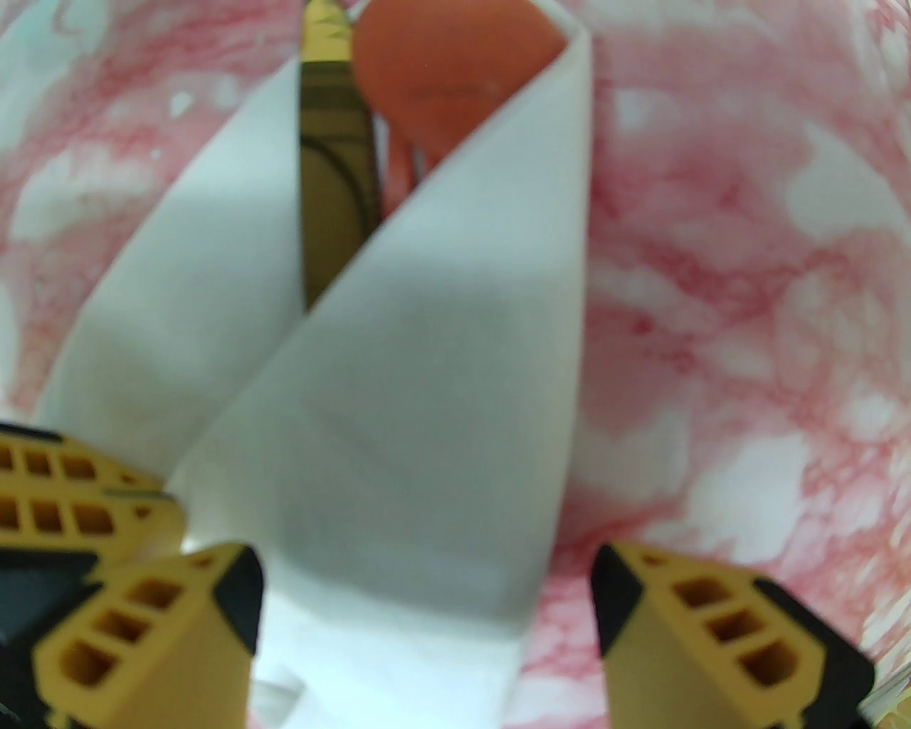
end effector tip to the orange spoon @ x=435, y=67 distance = 9.8 cm.
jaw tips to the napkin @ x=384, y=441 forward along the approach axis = 0.9 cm.
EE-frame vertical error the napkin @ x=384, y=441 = 3.0 cm up.
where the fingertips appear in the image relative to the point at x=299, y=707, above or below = Above.
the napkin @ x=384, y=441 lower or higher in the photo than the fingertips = Higher.
